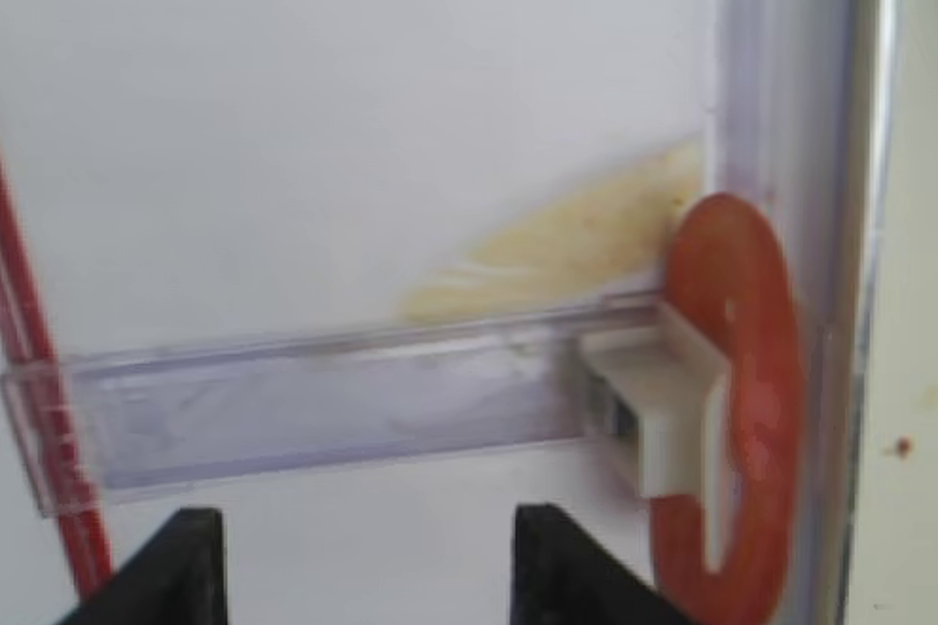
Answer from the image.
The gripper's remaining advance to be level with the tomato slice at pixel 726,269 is 2.8 in.
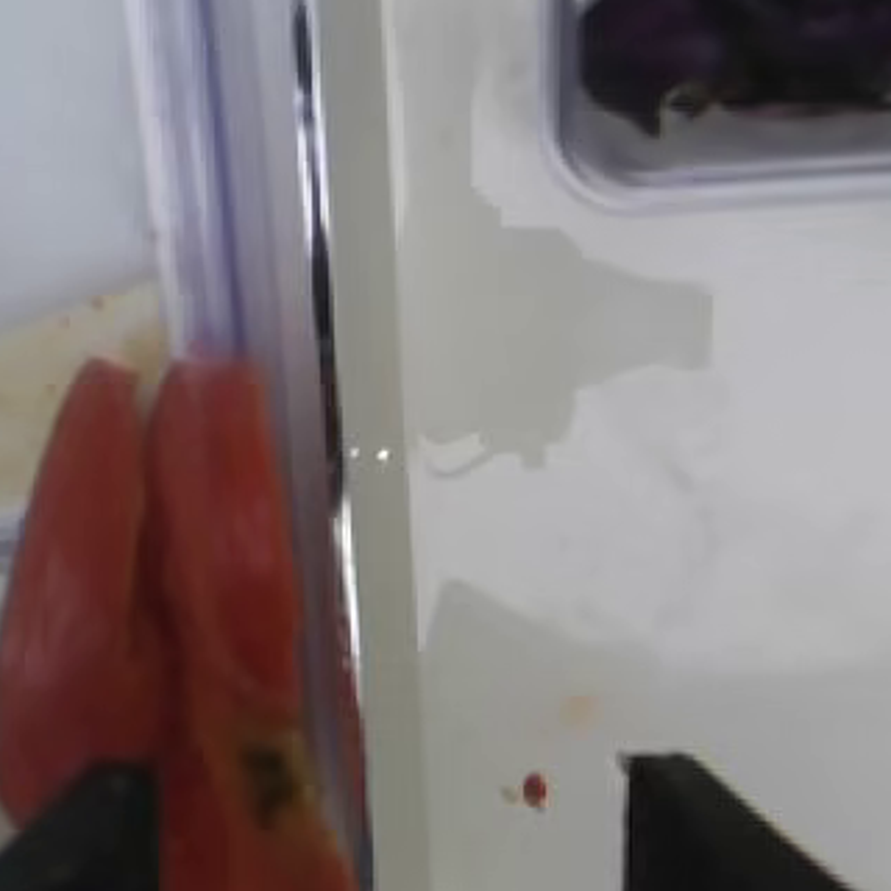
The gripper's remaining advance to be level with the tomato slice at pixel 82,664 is 1.3 in.
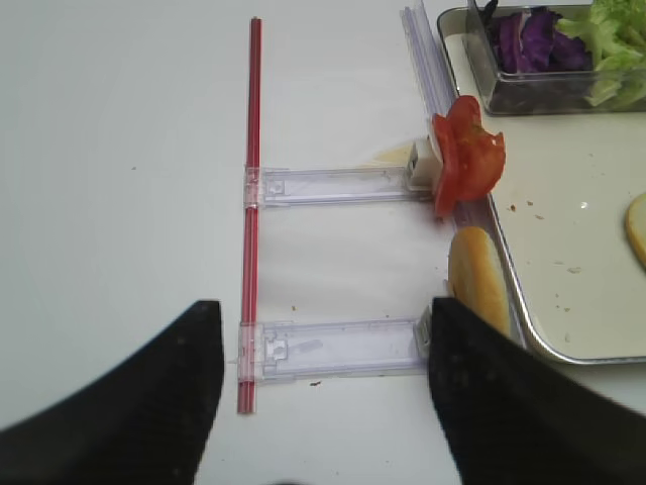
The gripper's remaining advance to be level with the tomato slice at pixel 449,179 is 9.2 in.
